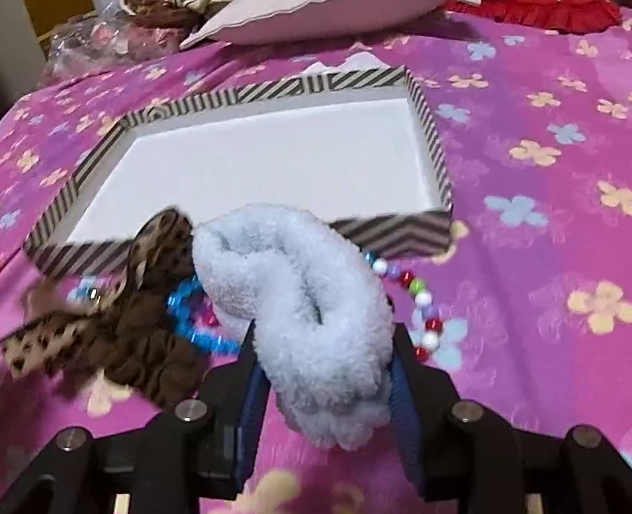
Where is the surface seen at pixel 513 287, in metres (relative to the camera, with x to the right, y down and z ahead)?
(0.113, 0.019, 0.214)

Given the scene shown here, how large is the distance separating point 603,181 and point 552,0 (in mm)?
456

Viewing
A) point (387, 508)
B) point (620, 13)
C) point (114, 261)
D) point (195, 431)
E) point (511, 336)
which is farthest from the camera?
point (620, 13)

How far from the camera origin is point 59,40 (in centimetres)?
75.1

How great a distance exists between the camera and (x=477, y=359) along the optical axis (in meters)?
0.186

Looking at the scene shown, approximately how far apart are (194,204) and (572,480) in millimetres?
317

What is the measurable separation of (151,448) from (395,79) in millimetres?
392

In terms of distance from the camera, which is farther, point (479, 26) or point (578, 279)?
point (479, 26)

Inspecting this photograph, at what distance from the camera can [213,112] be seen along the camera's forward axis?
0.416 m

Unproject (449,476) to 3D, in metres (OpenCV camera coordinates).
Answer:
(0.024, 0.041, 0.065)

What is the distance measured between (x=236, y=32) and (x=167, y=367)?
49.6 centimetres

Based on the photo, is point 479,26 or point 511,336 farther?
point 479,26

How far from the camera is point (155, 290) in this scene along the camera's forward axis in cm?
23.1

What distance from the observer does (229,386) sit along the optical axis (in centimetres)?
8.8

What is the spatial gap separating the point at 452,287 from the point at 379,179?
0.377 feet

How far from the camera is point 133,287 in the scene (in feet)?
0.730

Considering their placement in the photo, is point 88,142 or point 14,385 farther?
point 88,142

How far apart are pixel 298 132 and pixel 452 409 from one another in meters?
0.337

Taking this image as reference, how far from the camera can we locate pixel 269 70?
0.526 metres

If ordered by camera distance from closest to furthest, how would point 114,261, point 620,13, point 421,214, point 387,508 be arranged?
point 387,508 < point 421,214 < point 114,261 < point 620,13

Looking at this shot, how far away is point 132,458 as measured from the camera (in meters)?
0.068

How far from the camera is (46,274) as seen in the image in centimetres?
29.1

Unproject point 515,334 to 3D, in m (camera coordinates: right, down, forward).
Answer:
(0.104, 0.042, 0.192)
